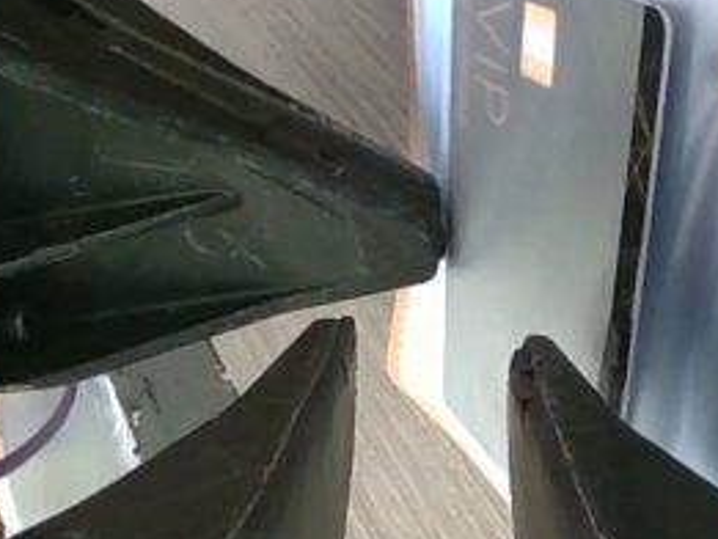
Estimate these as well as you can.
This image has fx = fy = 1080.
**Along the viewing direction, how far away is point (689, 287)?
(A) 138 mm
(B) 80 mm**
(A) 138 mm

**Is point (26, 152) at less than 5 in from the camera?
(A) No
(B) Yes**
(A) No

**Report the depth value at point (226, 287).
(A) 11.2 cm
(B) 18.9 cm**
(B) 18.9 cm

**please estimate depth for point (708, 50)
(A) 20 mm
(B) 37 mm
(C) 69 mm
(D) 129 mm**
(D) 129 mm

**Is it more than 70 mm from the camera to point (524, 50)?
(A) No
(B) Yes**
(B) Yes

